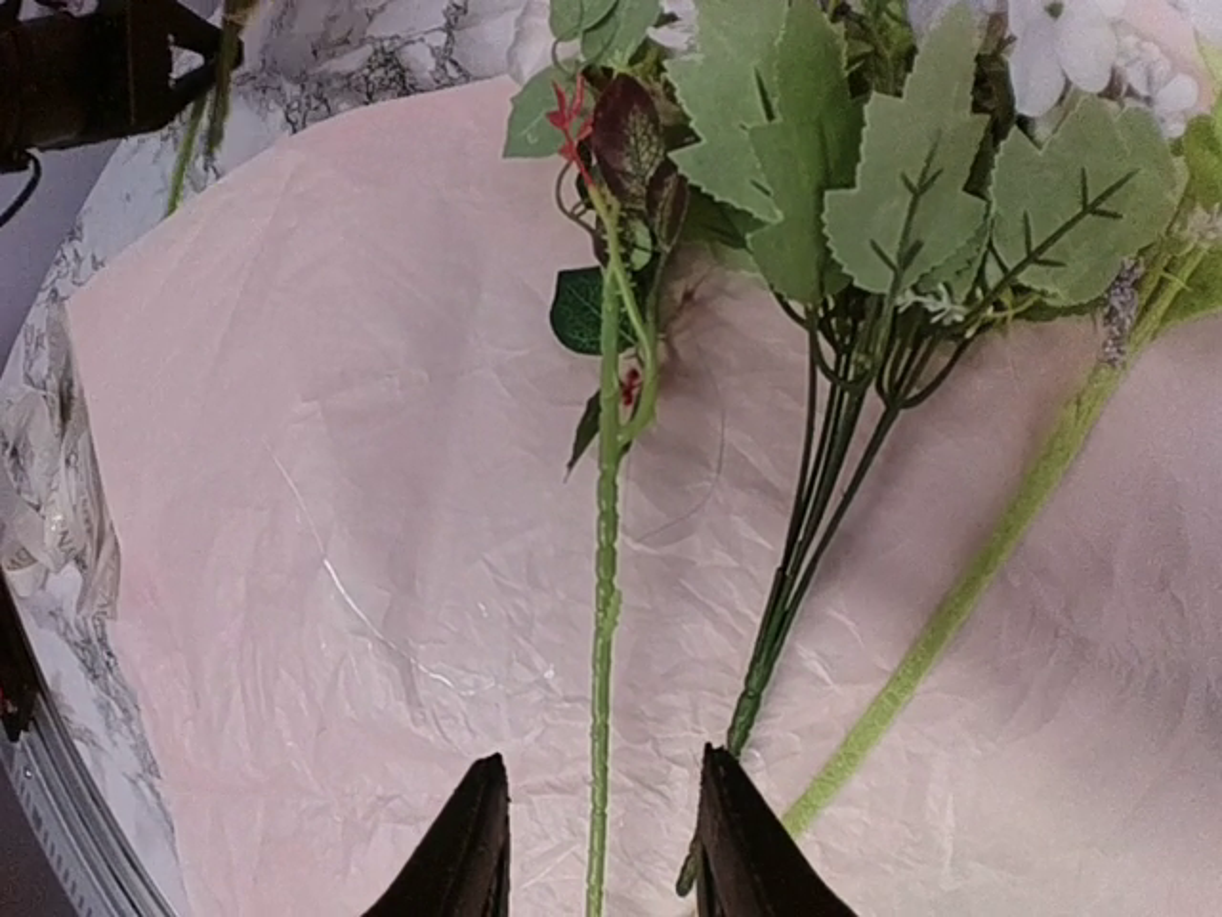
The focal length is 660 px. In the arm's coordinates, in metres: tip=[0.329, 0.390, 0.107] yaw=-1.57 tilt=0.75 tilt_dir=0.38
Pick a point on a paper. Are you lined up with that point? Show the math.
Paper: at (344, 478)
Spot straight below the gripper: (704, 704)
Offset right in the picture ~ -0.127 m
Offset up in the picture ~ 0.075 m
Picture right, in the arm's axes = (cos(yaw), sin(yaw)) = (cos(-1.57), sin(-1.57)) = (0.001, -1.000)
Picture up, in the arm's axes = (-sin(yaw), cos(yaw)) = (1.000, 0.001)
Move = offset right * picture right + offset up * picture up = -0.127 * (0.001, -1.000) + 0.075 * (1.000, 0.001) = (0.075, 0.127) m
Target = tip + move = (0.329, 0.390) + (0.075, 0.127) = (0.404, 0.517) m
Distance to move = sqrt(0.075**2 + 0.127**2) = 0.147 m
Lined up (within 0.02 m)? 0.147 >= 0.02, so no
